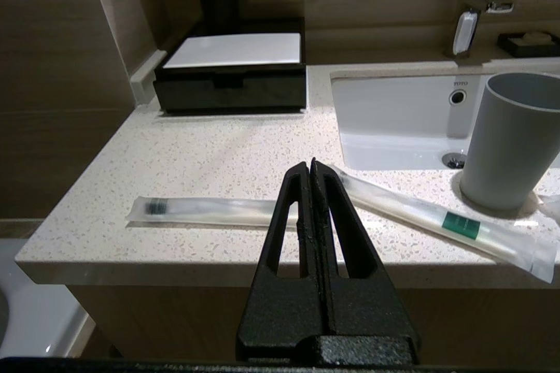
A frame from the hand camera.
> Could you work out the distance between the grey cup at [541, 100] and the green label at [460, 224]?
13.5 centimeters
